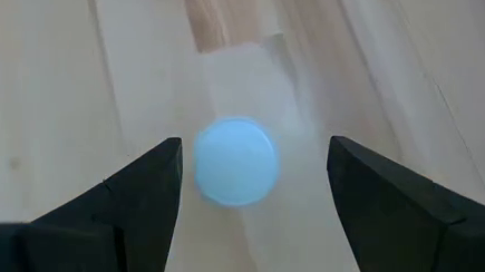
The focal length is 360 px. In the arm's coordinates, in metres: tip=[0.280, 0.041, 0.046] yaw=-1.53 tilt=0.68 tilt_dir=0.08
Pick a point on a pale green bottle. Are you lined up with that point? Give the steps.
Pale green bottle: at (236, 159)
Spot straight below the gripper: (258, 150)
Gap right in the image ≈ -0.007 m
Gap up in the image ≈ -0.004 m
Image right, in the arm's axes = (cos(yaw), sin(yaw)) = (cos(-1.53), sin(-1.53)) = (0.041, -0.999)
Image up, in the arm's axes = (-sin(yaw), cos(yaw)) = (0.999, 0.041)
Move = gap right × image right + gap up × image up = -0.007 × (0.041, -0.999) + (-0.004) × (0.999, 0.041) = (-0.004, 0.007) m
Goal = tip + move = (0.280, 0.041) + (-0.004, 0.007) = (0.276, 0.048) m
Distance to move = √((-0.004)² + 0.007²) = 0.008 m
Lined up (within 0.02 m)? 0.008 < 0.02, so yes
